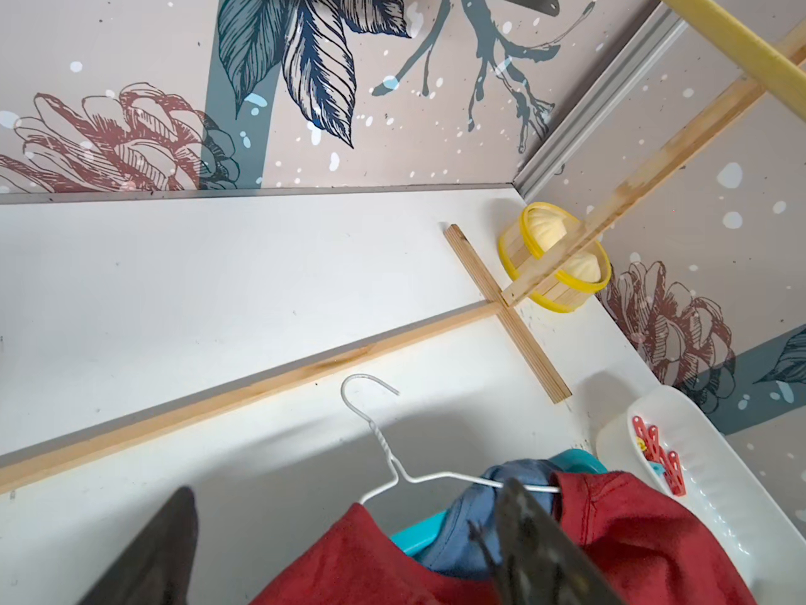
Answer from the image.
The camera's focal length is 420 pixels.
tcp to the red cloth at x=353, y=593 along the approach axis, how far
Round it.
~7 cm
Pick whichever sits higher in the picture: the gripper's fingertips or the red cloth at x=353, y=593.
the gripper's fingertips
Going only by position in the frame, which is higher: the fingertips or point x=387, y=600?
the fingertips
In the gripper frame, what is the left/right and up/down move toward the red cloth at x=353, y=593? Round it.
1 cm right and 17 cm down
